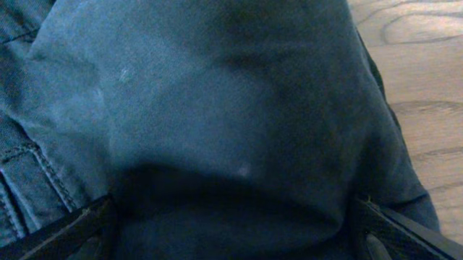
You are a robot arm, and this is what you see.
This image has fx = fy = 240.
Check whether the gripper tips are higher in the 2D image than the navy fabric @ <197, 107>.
No.
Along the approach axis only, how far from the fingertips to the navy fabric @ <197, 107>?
The navy fabric @ <197, 107>: 1.2 cm.
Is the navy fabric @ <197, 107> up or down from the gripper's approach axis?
Shift up.
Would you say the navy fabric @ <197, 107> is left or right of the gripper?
I'd say left.
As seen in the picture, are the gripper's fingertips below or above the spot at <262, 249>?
The gripper's fingertips appear above the spot at <262, 249> in the picture.
